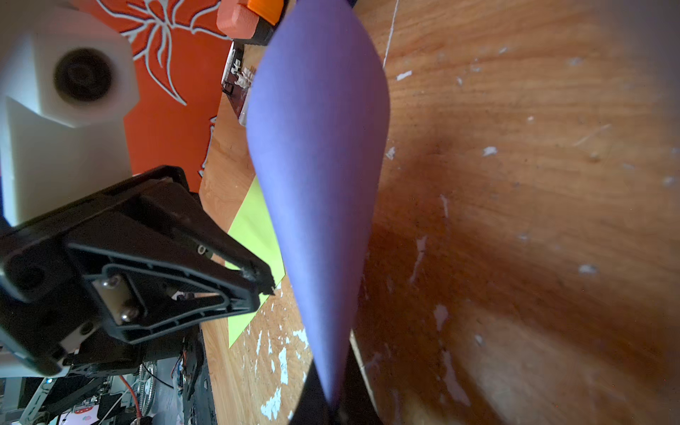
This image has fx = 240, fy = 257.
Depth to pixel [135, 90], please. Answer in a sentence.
In this image, the depth of pixel [135, 90] is roughly 100 mm.

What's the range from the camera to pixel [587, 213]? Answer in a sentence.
Along the camera's viewing axis, pixel [587, 213] is 72 mm out.

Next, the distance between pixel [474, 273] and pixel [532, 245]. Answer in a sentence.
The 3D distance between pixel [474, 273] and pixel [532, 245] comes to 21 mm.

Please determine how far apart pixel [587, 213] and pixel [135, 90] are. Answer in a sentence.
The actual distance between pixel [587, 213] and pixel [135, 90] is close to 170 mm.

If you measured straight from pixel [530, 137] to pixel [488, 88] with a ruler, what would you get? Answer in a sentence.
The vector from pixel [530, 137] to pixel [488, 88] has a length of 28 mm.

